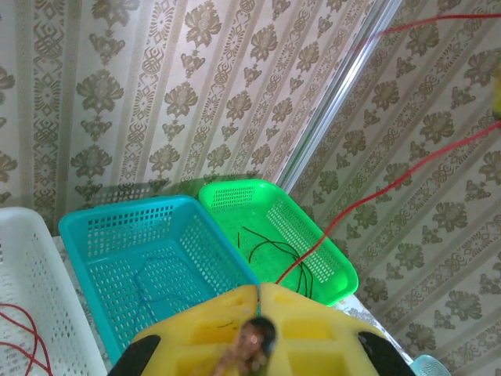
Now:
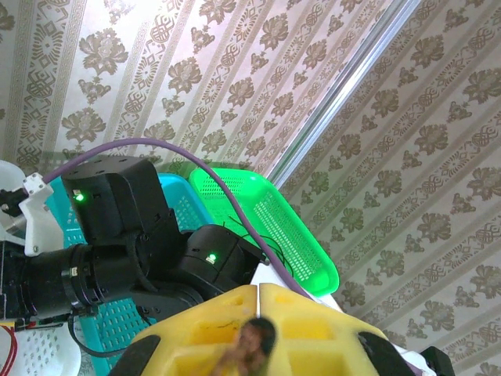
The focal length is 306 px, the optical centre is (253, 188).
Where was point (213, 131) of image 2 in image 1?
[216, 147]
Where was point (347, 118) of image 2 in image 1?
[349, 115]
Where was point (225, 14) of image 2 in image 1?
[212, 36]
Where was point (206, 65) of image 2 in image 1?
[200, 87]
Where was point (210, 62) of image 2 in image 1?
[204, 83]
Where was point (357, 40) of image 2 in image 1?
[349, 36]
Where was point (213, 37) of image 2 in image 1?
[203, 59]
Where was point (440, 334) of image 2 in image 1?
[468, 323]
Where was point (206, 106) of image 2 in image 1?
[206, 125]
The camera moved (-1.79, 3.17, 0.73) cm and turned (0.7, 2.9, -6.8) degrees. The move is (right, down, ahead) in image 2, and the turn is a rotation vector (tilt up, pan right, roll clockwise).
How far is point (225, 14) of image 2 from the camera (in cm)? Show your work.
In image 1: (212, 36)
Lens distortion: small
Without the rotation = (212, 36) rotated by (-0.7, -2.9, 6.8) degrees = (215, 35)
Parallax in y = 35 − 14 = 21 px
Pixels from centre = 35 − 188 = -153 px
Depth = (focal length × move down − pixels from centre × move ahead) ÷ parallax = (306 × 3.17 − (-153) × 0.73) ÷ 21 = (970.02 − (-111.69)) ÷ 21 = 1081.71 ÷ 21 = 51.5 cm
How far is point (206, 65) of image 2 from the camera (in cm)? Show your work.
In image 1: (200, 87)
Lens distortion: small
Without the rotation = (200, 87) rotated by (-0.7, -2.9, 6.8) degrees = (196, 84)
Parallax in y = 84 − 65 = 19 px
Pixels from centre = 84 − 188 = -104 px
Depth = (focal length × move down − pixels from centre × move ahead) ÷ parallax = (306 × 3.17 − (-104) × 0.73) ÷ 19 = (970.02 − (-75.92)) ÷ 19 = 1045.94 ÷ 19 = 55.0 cm
